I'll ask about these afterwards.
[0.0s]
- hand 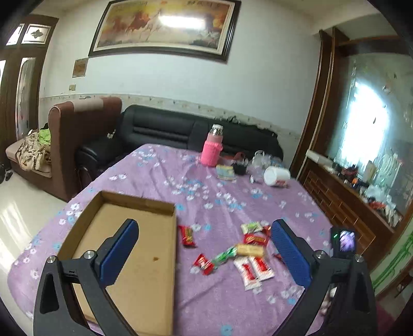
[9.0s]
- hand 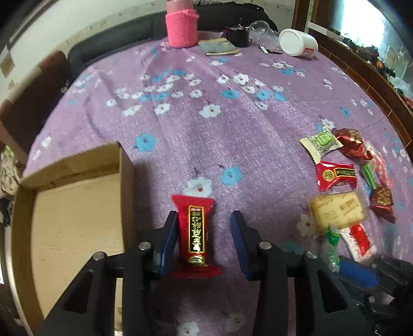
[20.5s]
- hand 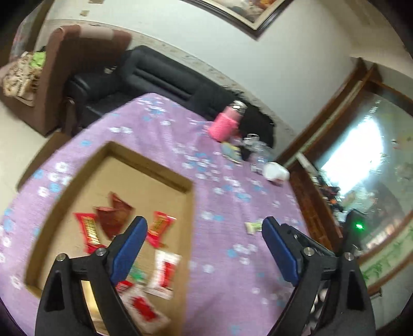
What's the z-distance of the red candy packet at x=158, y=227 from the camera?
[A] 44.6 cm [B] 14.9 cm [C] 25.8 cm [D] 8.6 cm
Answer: C
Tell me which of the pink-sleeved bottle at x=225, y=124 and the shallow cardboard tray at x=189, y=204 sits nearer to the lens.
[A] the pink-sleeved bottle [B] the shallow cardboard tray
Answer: B
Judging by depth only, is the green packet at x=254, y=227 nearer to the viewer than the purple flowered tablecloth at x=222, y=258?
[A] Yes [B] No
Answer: B
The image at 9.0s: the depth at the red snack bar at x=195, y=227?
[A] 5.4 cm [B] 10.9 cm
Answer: B
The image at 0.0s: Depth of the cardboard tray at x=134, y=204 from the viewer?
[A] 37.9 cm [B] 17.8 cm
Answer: A
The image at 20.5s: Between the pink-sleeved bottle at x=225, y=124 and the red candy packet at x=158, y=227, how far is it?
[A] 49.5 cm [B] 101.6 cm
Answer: A
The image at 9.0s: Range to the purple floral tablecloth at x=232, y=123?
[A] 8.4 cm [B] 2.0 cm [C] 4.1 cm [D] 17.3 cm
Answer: D
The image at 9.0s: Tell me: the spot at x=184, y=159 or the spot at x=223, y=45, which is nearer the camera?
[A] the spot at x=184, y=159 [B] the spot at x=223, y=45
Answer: A
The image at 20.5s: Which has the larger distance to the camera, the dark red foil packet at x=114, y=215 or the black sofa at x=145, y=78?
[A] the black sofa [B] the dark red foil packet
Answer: A
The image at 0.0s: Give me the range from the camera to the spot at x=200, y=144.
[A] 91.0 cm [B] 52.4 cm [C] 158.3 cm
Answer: C
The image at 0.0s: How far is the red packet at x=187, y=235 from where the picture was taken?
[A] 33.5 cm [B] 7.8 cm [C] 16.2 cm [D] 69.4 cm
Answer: A
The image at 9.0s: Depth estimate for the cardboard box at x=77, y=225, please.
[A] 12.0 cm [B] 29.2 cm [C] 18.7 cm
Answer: A
